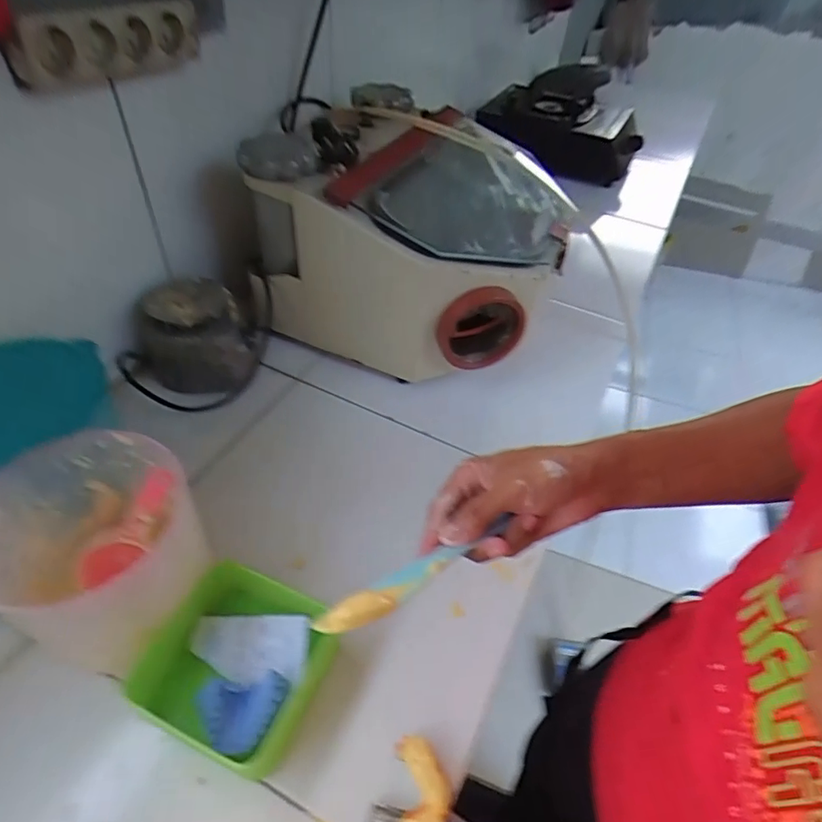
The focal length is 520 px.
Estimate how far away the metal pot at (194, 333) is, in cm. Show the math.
Opposite edges: (117, 355), (265, 354)
True span ≈ 19.8 cm
Span in the image = √((265 − 117)² + (355 − 354)²) = 148 px
Distance = focal length × true span ÷ span in the image = 520 × 19.8 ÷ 148 = 69.6 cm
